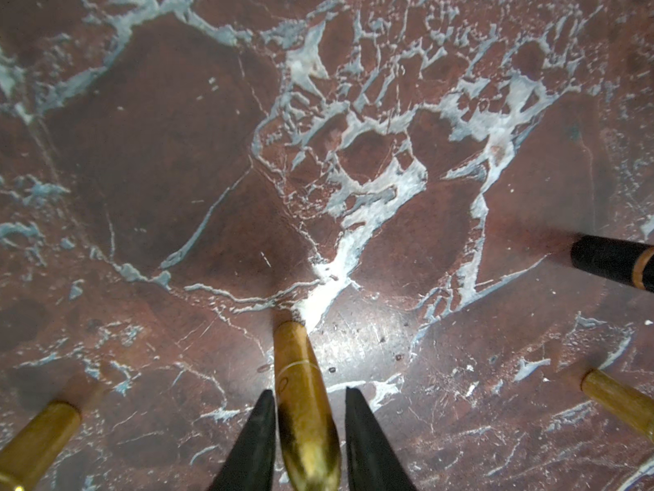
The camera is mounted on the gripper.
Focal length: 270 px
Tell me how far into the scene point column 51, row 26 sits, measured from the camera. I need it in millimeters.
Close to 96 millimeters.
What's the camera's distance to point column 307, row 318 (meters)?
It's 0.141 meters away.
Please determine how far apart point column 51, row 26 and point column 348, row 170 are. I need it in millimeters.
Straight line: 125 millimeters.
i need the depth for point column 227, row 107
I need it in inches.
4.5 inches from the camera.
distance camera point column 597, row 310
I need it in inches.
Close to 7.0 inches.
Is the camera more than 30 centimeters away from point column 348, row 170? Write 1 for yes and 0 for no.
0
